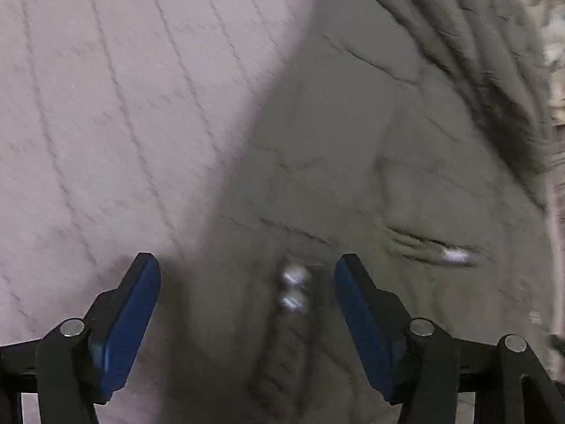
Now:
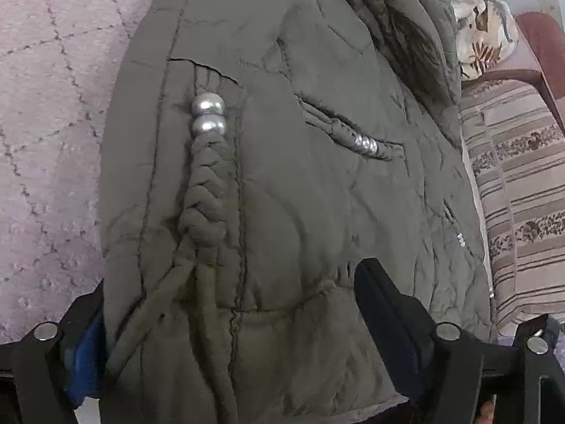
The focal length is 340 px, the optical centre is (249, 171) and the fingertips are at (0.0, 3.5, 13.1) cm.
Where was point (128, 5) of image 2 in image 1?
[224, 135]
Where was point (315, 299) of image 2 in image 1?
out of view
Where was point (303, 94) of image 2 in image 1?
[396, 224]
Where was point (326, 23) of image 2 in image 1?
[427, 116]
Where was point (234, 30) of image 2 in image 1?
[331, 169]
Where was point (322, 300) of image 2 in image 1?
out of view
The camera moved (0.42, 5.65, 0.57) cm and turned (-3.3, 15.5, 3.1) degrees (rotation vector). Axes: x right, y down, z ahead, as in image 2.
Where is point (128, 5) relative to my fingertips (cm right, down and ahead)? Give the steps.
Match in image 1: (224, 135)
Lens distortion: too large to triangulate
Estimated depth ~ 14.2 cm
Right of the camera ~ -5.8 cm
Down from the camera ~ -8.0 cm
Offset = (right, down, depth) - fingertips = (-5.8, -8.0, 14.2) - (0.0, 3.5, 13.1) = (-5.8, -11.5, 1.1) cm
Between the fingers? no
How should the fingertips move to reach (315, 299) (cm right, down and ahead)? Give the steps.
Match in image 1: out of view, so can't triangulate
Estimated depth ~ 11.7 cm
Right of the camera ~ 2.4 cm
Down from the camera ~ 4.7 cm
Offset = (right, down, depth) - fingertips = (2.4, 4.7, 11.7) - (0.0, 3.5, 13.1) = (2.4, 1.2, -1.4) cm
Between the fingers? maybe
